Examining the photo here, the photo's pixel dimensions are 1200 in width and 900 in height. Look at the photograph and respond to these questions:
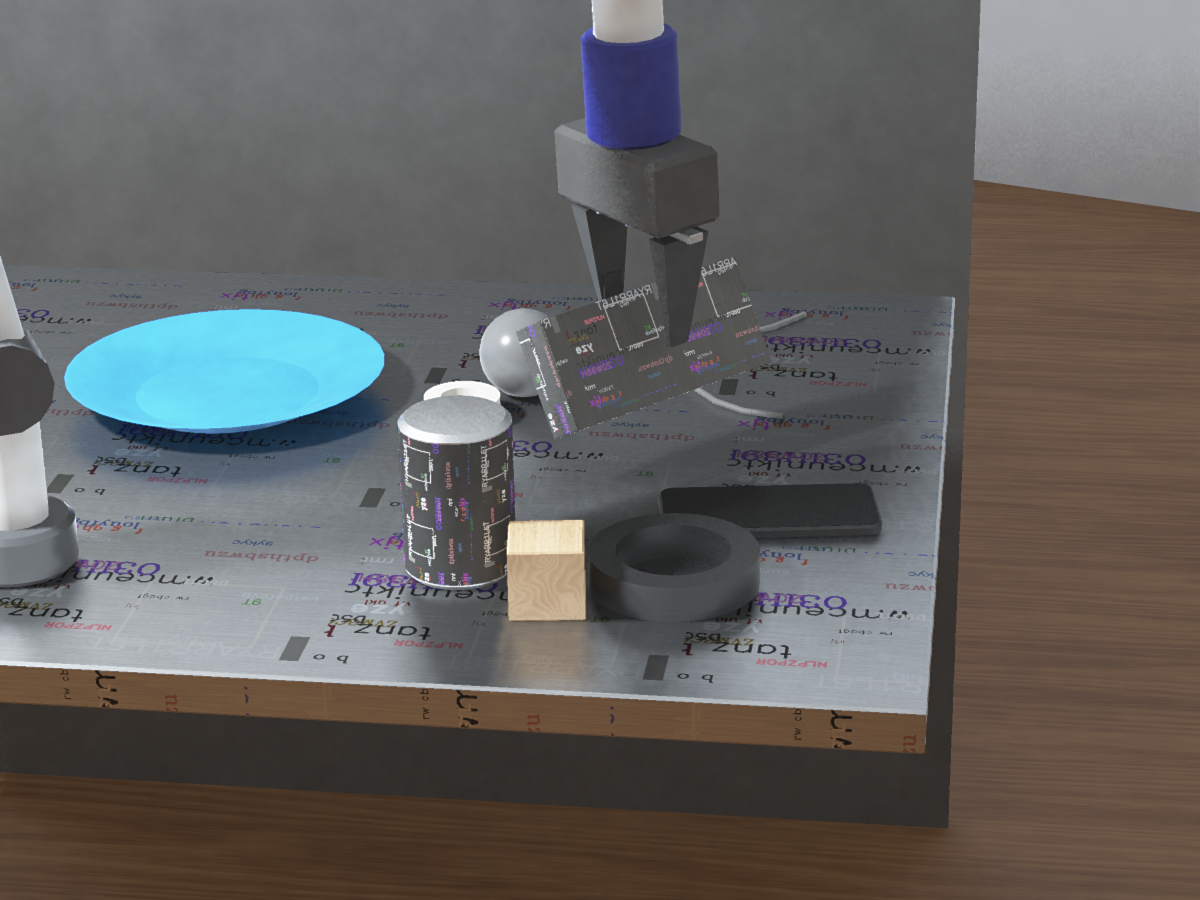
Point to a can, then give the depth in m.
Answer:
(456, 490), 1.775 m

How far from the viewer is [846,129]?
97.02 inches

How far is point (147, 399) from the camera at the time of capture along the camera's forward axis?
82.85 inches

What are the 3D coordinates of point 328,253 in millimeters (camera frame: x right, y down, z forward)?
(-252, -183, 2582)

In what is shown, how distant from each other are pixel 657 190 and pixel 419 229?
0.734m

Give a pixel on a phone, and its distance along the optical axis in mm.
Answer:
(783, 508), 1896 mm

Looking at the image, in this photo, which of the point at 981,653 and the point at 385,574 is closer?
the point at 385,574

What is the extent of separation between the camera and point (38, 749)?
284.8cm

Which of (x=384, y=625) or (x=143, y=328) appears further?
(x=143, y=328)

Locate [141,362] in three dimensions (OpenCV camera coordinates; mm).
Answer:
(-356, -68, 2159)

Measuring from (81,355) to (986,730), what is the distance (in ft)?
3.862

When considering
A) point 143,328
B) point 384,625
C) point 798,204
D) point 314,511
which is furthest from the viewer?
point 798,204

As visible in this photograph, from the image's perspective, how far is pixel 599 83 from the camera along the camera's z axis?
73.33 inches

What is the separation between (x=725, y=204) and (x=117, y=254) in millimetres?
578

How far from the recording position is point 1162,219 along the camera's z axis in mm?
4396

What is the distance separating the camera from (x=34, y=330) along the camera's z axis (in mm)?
2253

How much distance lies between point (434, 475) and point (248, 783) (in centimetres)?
113.2

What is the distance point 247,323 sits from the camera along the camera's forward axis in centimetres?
220.7

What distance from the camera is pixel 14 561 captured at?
1812 mm
